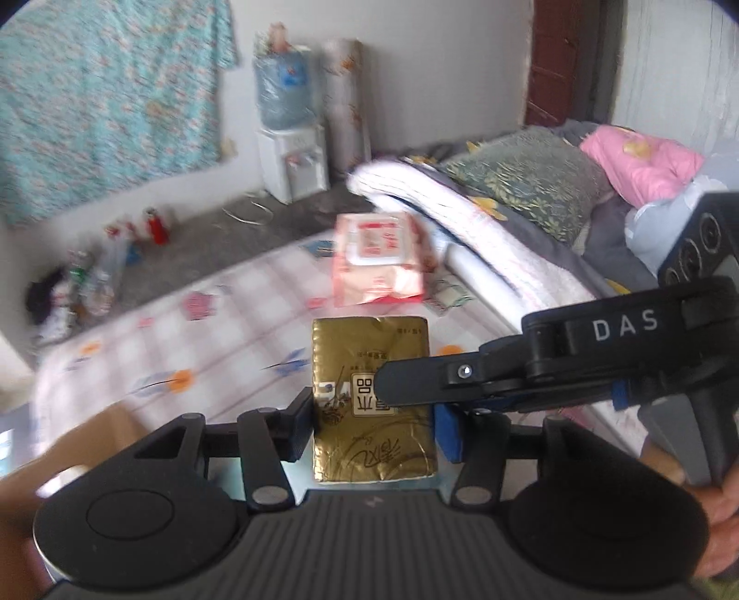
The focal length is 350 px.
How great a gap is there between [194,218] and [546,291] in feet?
5.799

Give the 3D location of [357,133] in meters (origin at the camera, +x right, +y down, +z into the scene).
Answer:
(-0.088, -0.947, 1.655)

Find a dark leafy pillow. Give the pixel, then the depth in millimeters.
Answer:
(531, 185), 511 millimeters

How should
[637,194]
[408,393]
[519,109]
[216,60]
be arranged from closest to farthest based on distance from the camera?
[408,393], [637,194], [216,60], [519,109]

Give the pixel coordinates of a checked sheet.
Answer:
(222,333)

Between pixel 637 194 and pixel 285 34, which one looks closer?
pixel 637 194

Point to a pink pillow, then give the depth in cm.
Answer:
(642, 157), 50.6 cm

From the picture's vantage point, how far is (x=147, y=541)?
4.1cm

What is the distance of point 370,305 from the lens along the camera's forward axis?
0.467 meters

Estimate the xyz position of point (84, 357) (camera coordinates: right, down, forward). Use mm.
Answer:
(-481, 72, 425)

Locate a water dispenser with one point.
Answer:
(289, 125)

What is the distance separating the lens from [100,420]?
0.758 ft

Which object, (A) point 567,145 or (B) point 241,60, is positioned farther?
(B) point 241,60

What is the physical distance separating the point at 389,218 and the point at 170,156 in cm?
143.6

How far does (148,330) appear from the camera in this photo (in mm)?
462

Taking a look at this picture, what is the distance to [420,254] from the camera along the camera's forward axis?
50.9 centimetres

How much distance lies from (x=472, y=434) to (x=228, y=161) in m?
1.828

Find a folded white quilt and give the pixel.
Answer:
(462,217)

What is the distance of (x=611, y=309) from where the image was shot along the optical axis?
0.070 metres

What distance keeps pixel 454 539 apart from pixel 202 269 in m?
1.495

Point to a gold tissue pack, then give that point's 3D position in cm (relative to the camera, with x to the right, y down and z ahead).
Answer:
(372, 397), at (-0.1, 3.3, 13.4)

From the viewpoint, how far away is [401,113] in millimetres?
1853

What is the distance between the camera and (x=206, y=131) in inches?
53.59
